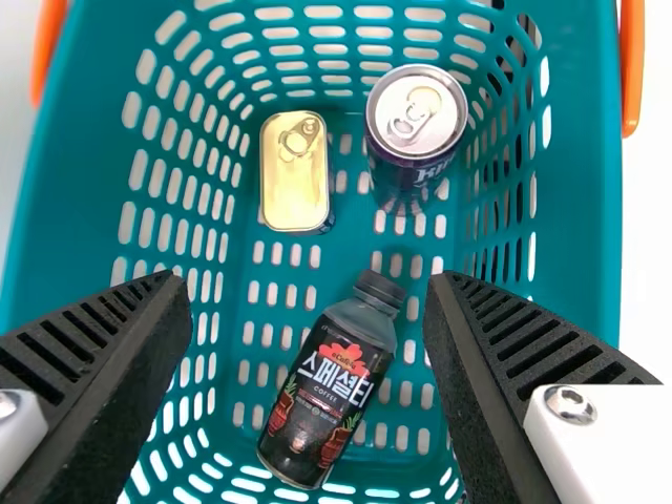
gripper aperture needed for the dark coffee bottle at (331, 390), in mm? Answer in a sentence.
For the dark coffee bottle at (331, 390), the width is 61 mm.

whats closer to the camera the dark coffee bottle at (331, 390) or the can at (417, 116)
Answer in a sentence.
When the dark coffee bottle at (331, 390) and the can at (417, 116) are compared by distance to the camera, the closer is the can.

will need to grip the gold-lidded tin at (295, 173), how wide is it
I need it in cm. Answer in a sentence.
The gold-lidded tin at (295, 173) has a width of 5.6 cm.

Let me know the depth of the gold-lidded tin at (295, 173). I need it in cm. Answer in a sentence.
Measured from the camera, the gold-lidded tin at (295, 173) is 33.3 cm away.

